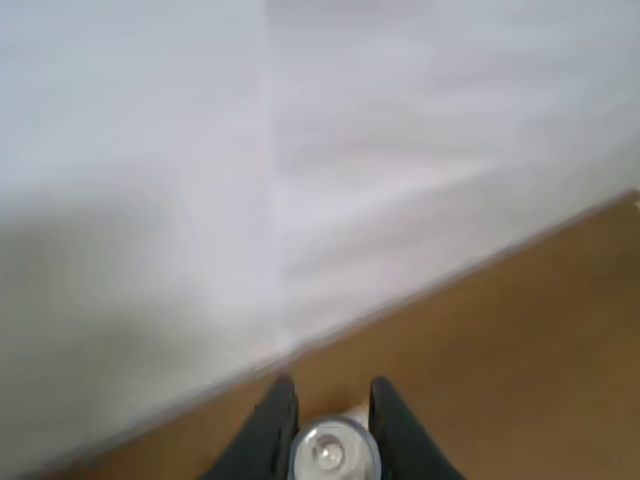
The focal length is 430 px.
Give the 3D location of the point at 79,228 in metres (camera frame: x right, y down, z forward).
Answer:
(-0.162, -0.008, 0.295)

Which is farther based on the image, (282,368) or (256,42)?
(282,368)

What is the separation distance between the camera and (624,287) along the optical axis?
0.663 m

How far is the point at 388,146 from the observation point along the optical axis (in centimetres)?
39.6

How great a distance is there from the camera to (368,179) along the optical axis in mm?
414

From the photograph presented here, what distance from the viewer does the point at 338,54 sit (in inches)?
12.01

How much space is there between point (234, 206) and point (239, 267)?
75 millimetres

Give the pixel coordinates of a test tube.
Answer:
(334, 451)

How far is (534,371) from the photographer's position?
0.560 metres

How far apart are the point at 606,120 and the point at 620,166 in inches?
7.38

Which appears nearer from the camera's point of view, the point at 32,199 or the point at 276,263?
the point at 32,199

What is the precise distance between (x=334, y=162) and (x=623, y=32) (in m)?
0.370

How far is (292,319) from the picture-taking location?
0.512 m

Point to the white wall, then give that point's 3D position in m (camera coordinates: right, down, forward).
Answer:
(87, 160), at (-0.142, -0.049, 0.267)

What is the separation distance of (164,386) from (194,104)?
0.322 m

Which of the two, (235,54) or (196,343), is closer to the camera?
(235,54)

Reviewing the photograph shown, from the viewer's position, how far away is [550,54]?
1.388 ft

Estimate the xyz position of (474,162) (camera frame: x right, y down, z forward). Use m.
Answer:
(0.175, -0.089, 0.485)

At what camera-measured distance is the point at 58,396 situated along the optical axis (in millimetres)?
394
